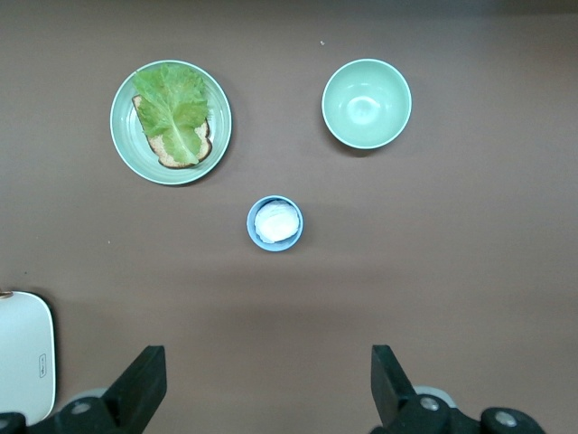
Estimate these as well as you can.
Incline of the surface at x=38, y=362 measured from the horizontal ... 85 deg
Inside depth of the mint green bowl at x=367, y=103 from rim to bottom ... 1.7 inches
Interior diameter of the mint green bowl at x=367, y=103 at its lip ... 4.9 inches
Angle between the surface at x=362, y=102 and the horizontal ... 15 deg
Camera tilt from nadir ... 4 deg
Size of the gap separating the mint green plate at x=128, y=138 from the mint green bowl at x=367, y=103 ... 5.8 inches
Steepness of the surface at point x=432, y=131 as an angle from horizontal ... 0 deg
